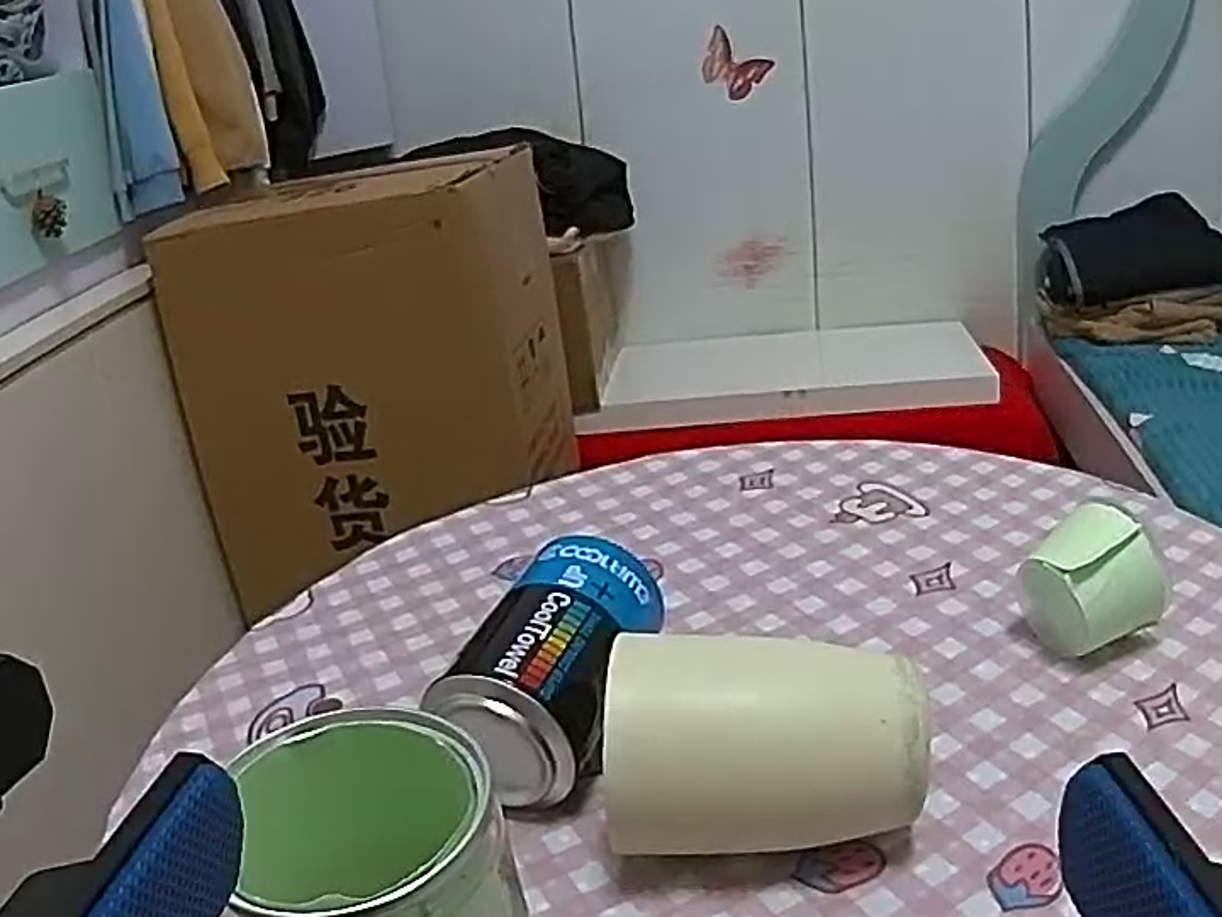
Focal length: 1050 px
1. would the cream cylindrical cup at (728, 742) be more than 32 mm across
yep
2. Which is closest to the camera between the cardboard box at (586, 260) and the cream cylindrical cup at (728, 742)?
Looks like the cream cylindrical cup.
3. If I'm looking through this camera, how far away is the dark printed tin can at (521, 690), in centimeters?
Roughly 36.6 cm from the viewpoint.
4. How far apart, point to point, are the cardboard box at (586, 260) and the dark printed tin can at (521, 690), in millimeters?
1365 mm
